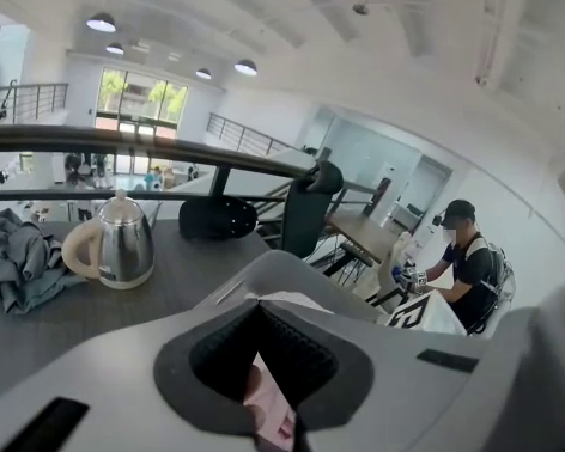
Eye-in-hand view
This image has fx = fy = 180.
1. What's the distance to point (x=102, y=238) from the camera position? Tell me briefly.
Looking through the camera, point (x=102, y=238) is about 24.9cm away.
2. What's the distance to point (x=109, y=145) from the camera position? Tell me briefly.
Looking through the camera, point (x=109, y=145) is about 36.1cm away.
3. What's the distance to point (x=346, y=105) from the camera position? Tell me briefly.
Looking through the camera, point (x=346, y=105) is about 313.7cm away.
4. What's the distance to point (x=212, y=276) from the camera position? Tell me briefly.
Looking through the camera, point (x=212, y=276) is about 47.7cm away.
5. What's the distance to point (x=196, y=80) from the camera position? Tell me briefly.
Looking through the camera, point (x=196, y=80) is about 445.0cm away.
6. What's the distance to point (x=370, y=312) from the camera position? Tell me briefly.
Looking through the camera, point (x=370, y=312) is about 31.3cm away.
